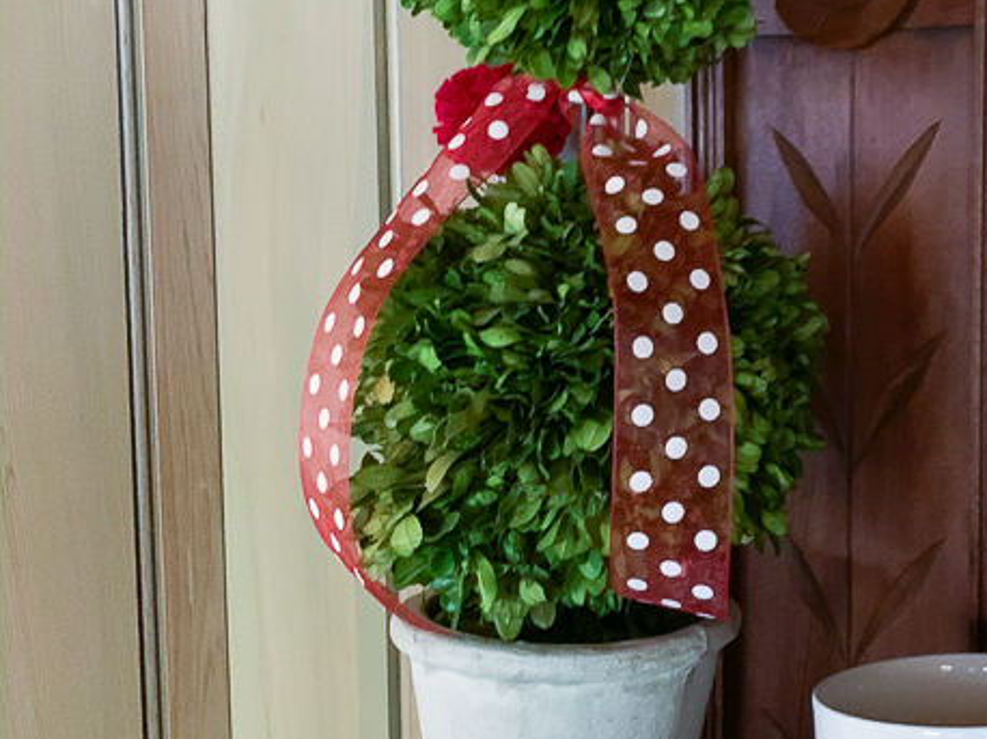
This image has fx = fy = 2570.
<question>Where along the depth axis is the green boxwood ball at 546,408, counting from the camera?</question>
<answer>69.7 cm.</answer>
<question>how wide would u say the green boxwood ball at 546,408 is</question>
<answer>14.3 cm.</answer>
